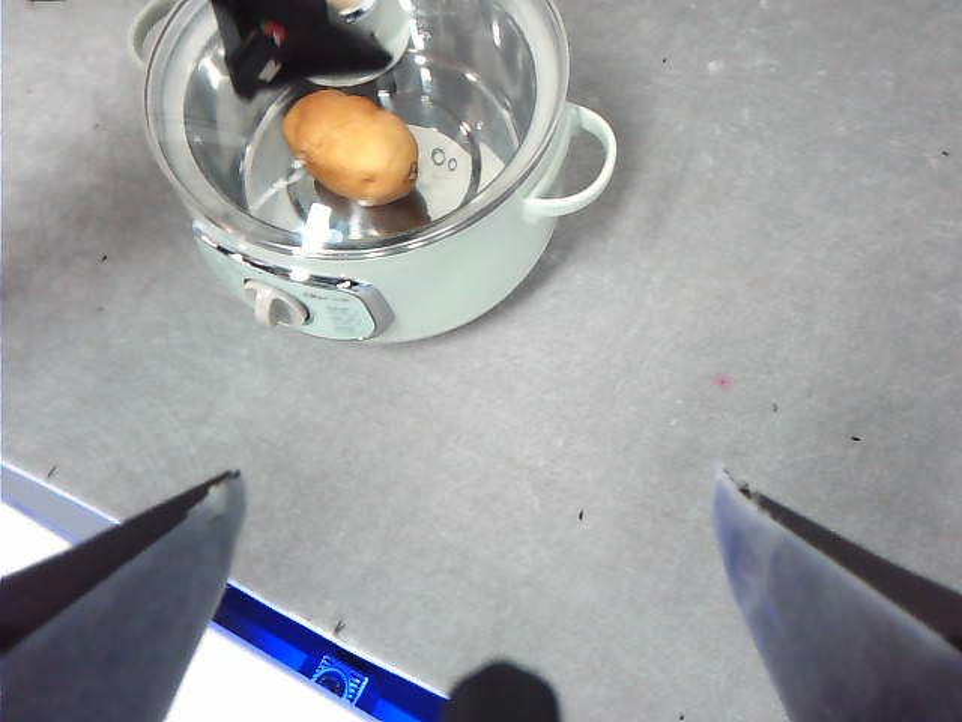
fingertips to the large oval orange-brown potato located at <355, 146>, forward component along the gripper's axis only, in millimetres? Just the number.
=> 306
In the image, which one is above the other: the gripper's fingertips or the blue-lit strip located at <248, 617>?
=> the gripper's fingertips
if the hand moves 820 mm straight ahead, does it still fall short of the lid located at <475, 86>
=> no
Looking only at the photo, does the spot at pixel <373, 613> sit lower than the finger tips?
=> yes
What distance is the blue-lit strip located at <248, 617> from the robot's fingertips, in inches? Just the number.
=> 13.7
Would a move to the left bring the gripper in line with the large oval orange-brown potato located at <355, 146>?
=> yes
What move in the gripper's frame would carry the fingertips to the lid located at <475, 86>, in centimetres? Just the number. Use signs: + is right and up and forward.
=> [-1.1, 7.8, 38.9]
